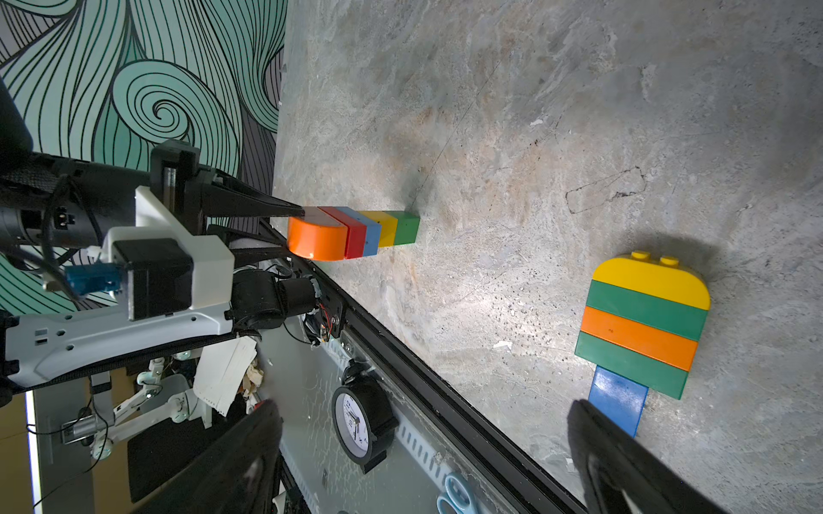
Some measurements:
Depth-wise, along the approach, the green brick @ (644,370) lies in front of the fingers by 3.2 inches.
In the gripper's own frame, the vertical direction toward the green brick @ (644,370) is down.
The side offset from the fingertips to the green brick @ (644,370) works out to 6.0 inches to the right.
